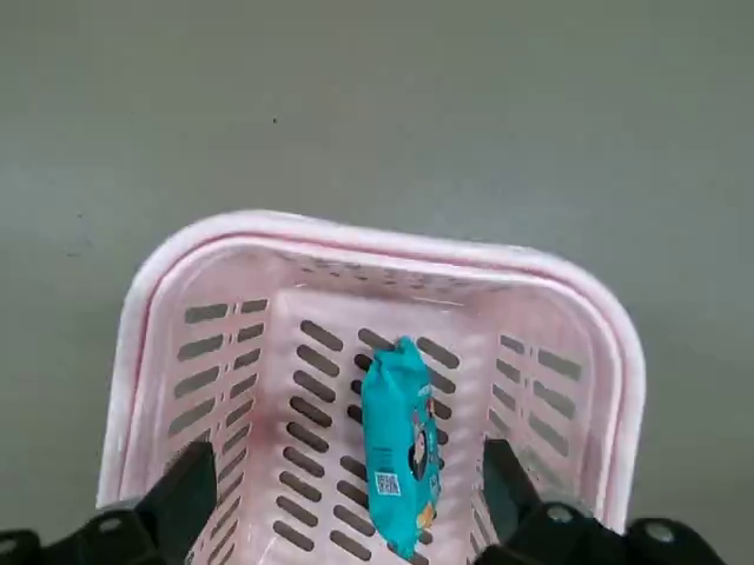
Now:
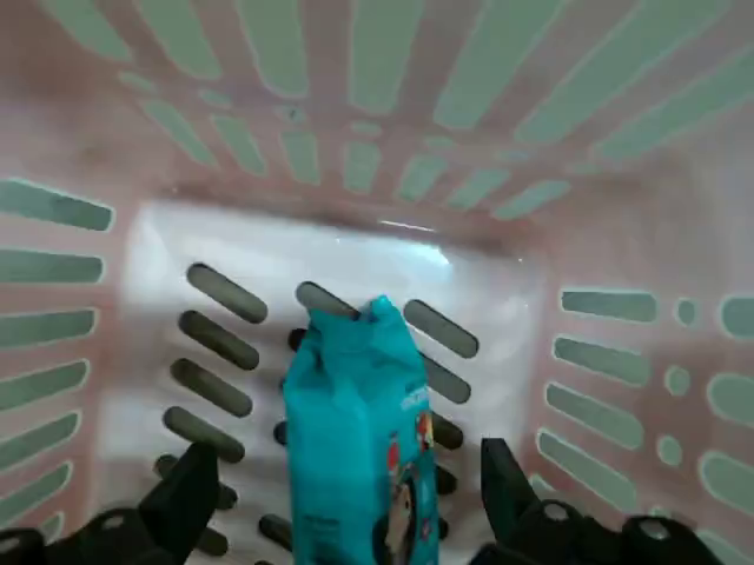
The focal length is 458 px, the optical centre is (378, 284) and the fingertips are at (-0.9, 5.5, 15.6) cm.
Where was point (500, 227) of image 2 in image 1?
[466, 301]
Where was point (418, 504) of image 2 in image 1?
[428, 444]
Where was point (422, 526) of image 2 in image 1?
[430, 456]
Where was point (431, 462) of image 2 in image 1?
[433, 423]
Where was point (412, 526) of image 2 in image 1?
[425, 455]
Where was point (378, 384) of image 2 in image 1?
[407, 384]
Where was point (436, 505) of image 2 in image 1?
[437, 447]
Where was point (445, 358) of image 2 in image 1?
[440, 368]
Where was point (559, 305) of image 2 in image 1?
[498, 341]
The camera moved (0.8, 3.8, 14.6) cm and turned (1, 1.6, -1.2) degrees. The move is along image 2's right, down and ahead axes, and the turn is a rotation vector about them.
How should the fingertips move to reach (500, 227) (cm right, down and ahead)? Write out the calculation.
Match in image 1: (466, 301)
Lens distortion: small
With the camera's turn undone = (466, 301) rotated by (-1, -1.6, 1.2) degrees = (452, 311)
Parallax in y = 311 - 227 = 84 px
Pixels from centre = 311 - 284 = 27 px
Depth = (focal length · move down - pixels from centre · move ahead) / parallax = (458 · 3.8 - 27 · 14.6) / 84 = (1740.4 - 394.2) / 84 = 1346.2 / 84 = 16.0 cm
Right of the camera = (x - centre x) · depth / focal length = (500 - 378) · 16.0 / 458 = 4.3 cm
Down from the camera = (y - centre y) · depth / focal length = (227 - 284) · 16.0 / 458 = -2.0 cm
From the fingertips = (right, down, depth) - fingertips = (4.3, -2.0, 16.0) - (-0.9, 5.5, 15.6) = (5.2, -7.5, 0.4) cm
Is that point where the fingertips would close? no
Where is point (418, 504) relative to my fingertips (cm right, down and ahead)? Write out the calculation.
Match in image 1: (428, 444)
Lens distortion: small
With the camera's turn undone = (428, 444) rotated by (-1, -1.6, 1.2) degrees = (412, 453)
Parallax in y = 453 - 504 = -51 px
Pixels from centre = 453 - 284 = 169 px
Depth = (focal length · move down - pixels from centre · move ahead) / parallax = (458 · 3.8 - 169 · 14.6) / (-51) = (1740.4 - 2467.4) / (-51) = -727 / (-51) = 14.3 cm
Right of the camera = (x - centre x) · depth / focal length = (418 - 378) · 14.3 / 458 = 1.2 cm
Down from the camera = (y - centre y) · depth / focal length = (504 - 284) · 14.3 / 458 = 6.9 cm
From the fingertips = (right, down, depth) - fingertips = (1.2, 6.9, 14.3) - (-0.9, 5.5, 15.6) = (2.1, 1.4, -1.3) cm
Is that point where the fingertips would close? maybe
